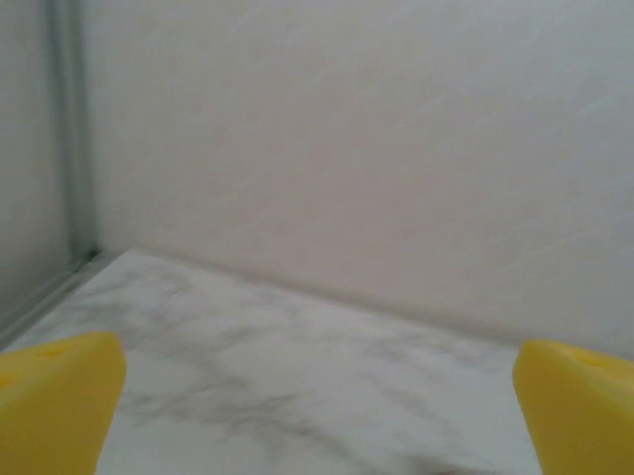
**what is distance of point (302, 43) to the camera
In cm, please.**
41.2 cm

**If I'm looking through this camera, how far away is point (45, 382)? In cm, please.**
6.9 cm

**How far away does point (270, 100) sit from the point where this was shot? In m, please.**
0.445 m

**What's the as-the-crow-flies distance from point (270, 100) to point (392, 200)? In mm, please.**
188 mm

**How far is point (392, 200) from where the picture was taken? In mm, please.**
480 mm

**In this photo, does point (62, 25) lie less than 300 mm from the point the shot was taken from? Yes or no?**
no

